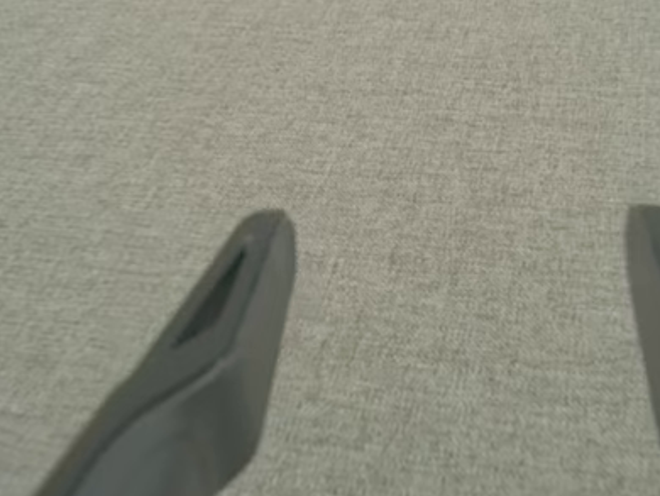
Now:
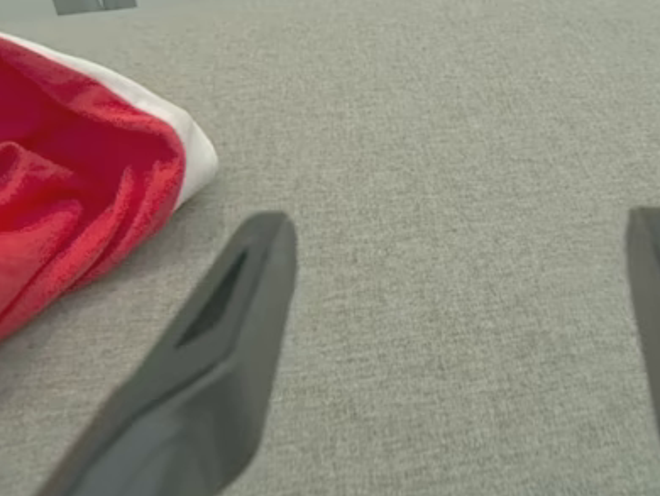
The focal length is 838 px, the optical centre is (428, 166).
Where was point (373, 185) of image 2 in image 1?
out of view
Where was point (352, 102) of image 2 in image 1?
out of view
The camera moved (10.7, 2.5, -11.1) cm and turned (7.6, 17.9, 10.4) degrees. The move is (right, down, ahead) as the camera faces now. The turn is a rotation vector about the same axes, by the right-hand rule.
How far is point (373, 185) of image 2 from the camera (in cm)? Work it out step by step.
Match in image 1: out of view, so can't triangulate
Depth ≈ 30.8 cm
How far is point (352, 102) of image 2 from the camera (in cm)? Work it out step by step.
Match in image 1: out of view, so can't triangulate
Depth ≈ 35.8 cm
